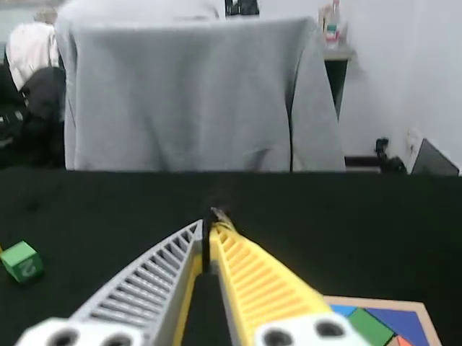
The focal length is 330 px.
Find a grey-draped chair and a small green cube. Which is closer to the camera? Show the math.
Grey-draped chair: pixel (195, 94), depth: about 65.8 cm
Small green cube: pixel (21, 262), depth: about 38.3 cm
Depths: 38.3 < 65.8
Answer: small green cube
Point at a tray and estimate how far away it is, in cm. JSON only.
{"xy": [426, 317], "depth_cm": 31.1}
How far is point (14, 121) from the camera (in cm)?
185.5
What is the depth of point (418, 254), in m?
0.383
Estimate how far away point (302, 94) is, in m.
0.683
